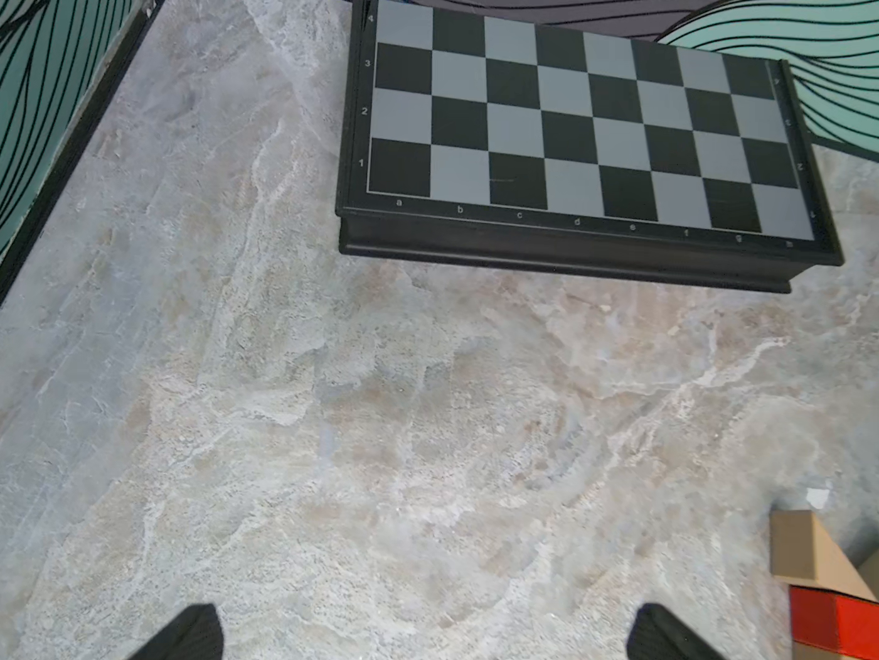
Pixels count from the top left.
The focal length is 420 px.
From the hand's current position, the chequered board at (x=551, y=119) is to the right.
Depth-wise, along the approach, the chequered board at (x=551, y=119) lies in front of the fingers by 11.4 in.
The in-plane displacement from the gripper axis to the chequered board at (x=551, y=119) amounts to 3.7 in to the right and 4.3 in up.
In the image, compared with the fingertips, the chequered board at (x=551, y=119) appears higher.
